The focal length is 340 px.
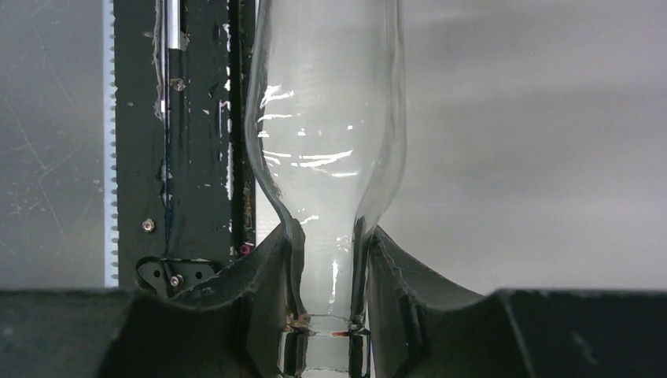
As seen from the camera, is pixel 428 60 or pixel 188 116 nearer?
pixel 428 60

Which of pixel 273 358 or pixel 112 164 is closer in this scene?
pixel 273 358

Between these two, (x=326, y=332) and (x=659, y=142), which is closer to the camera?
(x=326, y=332)

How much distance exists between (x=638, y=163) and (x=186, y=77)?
13.50 inches

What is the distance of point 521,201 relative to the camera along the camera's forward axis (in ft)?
0.768

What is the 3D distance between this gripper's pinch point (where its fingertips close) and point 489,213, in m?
0.143

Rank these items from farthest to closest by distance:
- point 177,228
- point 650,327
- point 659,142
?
point 177,228, point 659,142, point 650,327

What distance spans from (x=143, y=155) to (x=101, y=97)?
72 millimetres

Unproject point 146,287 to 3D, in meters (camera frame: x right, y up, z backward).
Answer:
(-0.159, -0.084, -0.290)

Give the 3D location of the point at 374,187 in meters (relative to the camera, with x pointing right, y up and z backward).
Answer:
(0.016, 0.001, -0.128)

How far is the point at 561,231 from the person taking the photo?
228 millimetres

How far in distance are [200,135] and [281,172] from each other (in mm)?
190

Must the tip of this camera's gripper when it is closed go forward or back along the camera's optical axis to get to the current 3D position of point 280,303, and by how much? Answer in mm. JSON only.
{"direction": "back", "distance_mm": 43}

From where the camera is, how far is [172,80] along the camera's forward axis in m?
0.293

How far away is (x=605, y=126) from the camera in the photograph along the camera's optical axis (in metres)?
0.223

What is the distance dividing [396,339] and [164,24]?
0.326 m

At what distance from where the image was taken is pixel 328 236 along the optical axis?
12.0 cm

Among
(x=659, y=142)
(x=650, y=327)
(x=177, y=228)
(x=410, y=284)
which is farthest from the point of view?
(x=177, y=228)

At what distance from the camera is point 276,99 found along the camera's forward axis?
134 mm

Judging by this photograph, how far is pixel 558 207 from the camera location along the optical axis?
9.01 inches

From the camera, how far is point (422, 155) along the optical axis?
24.9cm

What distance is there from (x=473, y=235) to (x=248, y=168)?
18.6 centimetres

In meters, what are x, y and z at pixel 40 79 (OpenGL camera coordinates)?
(-0.281, 0.107, -0.325)

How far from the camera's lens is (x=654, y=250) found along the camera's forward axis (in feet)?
0.710

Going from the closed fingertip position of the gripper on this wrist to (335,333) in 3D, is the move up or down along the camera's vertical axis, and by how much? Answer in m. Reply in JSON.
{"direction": "down", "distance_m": 0.028}

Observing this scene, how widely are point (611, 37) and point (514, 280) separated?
0.572 feet

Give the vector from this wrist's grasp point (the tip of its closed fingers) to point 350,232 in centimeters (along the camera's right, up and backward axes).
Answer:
(0.8, 0.2, 2.9)
